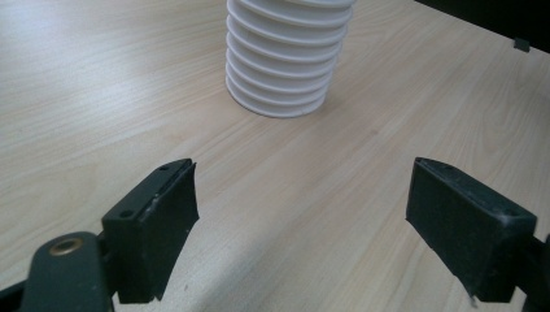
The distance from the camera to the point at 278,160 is 19.2 cm.
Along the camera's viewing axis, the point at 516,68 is 35.9 cm out.
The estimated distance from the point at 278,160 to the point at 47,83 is 17.9 cm.
